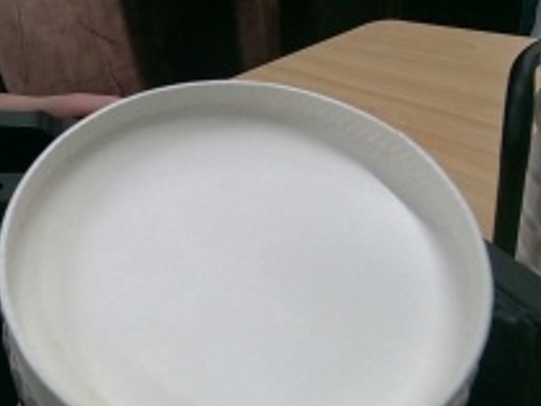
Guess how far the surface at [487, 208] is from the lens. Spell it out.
thirty-four centimetres
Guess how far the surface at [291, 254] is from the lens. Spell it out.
seven centimetres
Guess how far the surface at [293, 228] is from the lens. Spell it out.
seven centimetres
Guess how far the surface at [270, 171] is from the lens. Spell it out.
eight centimetres
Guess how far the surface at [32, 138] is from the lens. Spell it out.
fourteen centimetres
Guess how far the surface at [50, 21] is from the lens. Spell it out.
one hundred eleven centimetres
